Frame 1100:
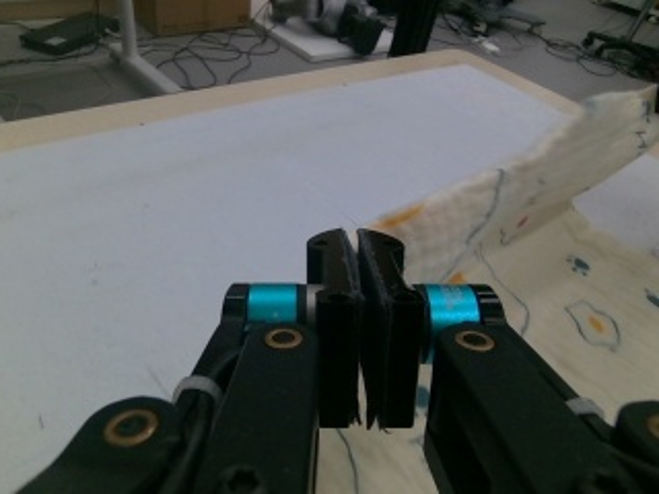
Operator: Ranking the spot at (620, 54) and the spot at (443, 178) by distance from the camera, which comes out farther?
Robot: Looks like the spot at (620, 54).
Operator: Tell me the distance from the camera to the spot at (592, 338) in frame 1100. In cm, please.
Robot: The depth is 24.7 cm.
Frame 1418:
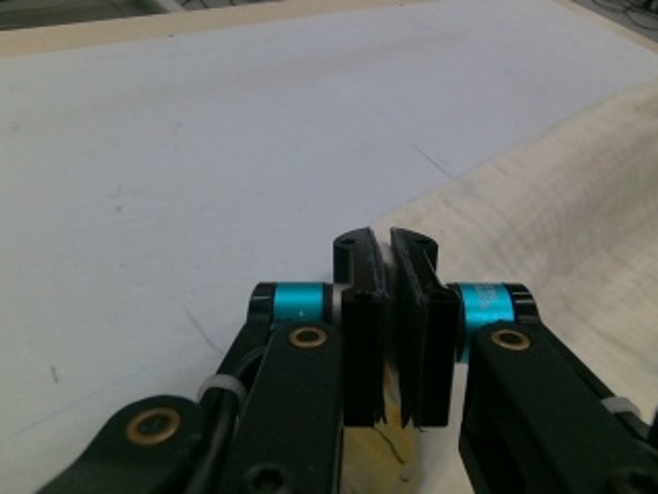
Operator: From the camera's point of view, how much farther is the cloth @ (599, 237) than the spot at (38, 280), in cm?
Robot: Approximately 4.6 cm.
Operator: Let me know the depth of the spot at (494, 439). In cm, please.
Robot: Approximately 6.8 cm.
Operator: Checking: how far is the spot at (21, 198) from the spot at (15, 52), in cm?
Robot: Around 12.4 cm.
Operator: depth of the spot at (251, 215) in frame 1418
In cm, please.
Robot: Its depth is about 19.2 cm.
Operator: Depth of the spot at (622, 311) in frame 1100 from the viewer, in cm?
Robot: About 26.7 cm from the camera.
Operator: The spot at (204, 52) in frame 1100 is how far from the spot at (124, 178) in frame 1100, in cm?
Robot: About 200.6 cm apart.
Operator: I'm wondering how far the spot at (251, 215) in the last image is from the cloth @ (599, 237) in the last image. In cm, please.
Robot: Just about 15.8 cm.
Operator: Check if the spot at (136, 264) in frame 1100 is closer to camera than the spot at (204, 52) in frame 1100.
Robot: yes
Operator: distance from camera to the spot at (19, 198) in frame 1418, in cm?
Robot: I'd say 18.0 cm.
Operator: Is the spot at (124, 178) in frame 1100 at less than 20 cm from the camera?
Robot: no
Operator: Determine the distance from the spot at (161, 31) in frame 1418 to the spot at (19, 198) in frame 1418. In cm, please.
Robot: 16.2 cm or so.
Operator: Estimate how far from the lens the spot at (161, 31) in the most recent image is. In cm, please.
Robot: Approximately 28.8 cm.
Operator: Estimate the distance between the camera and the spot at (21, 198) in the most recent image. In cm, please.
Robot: 18.0 cm.
